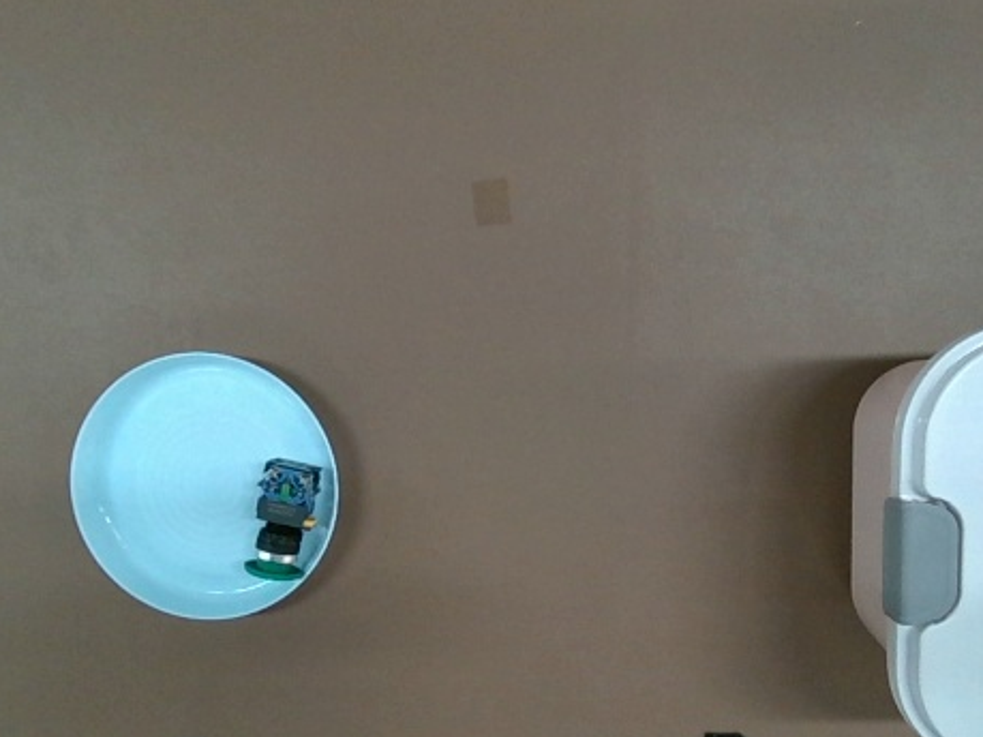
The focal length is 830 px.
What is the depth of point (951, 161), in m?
0.545
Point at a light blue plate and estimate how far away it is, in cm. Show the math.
Location: (176, 444)
Endpoints: (71, 486), (337, 486)
Apparent span = 337 - 71 = 266 px
True span ≈ 18.2 cm
Distance from the camera = focal length · true span / apparent span = 830 · 18.2 / 266 = 56.8 cm
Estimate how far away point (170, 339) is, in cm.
57.0
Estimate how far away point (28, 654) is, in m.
0.598
